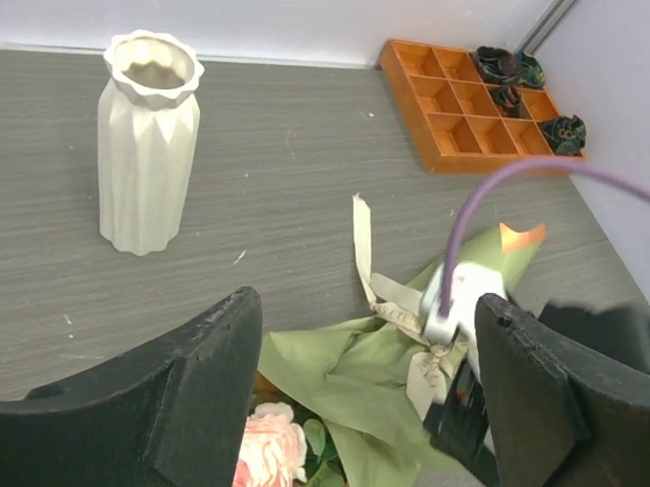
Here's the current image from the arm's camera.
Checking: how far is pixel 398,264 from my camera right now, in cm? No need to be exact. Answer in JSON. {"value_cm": 68}
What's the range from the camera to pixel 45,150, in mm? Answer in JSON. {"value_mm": 595}
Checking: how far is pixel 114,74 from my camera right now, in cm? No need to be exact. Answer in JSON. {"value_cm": 38}
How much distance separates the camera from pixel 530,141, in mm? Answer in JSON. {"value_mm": 884}
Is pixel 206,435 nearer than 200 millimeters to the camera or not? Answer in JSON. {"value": true}
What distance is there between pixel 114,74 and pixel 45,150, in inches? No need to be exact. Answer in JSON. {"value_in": 11}
